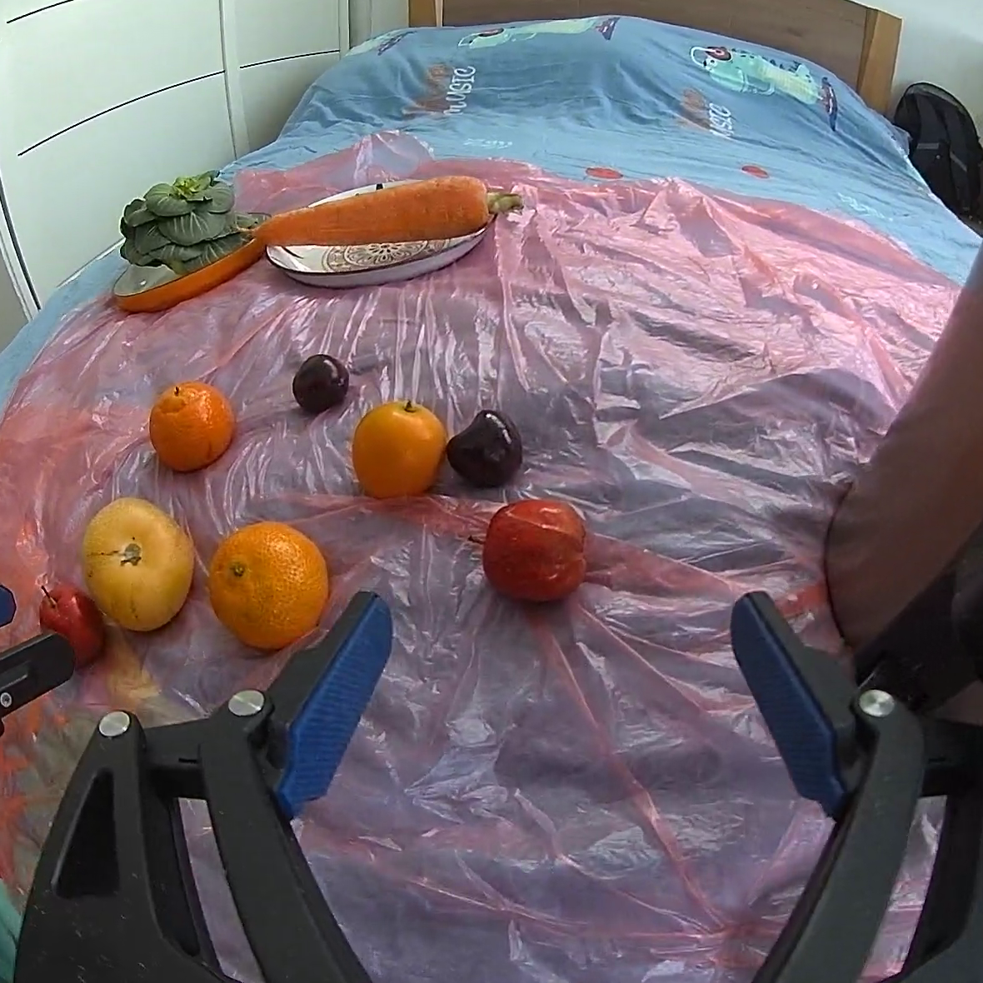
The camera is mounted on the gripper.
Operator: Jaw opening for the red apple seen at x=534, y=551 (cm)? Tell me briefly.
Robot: Around 3.3 centimeters, I'd say.
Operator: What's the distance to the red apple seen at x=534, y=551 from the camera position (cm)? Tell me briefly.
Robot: Looks like 15.7 centimeters.
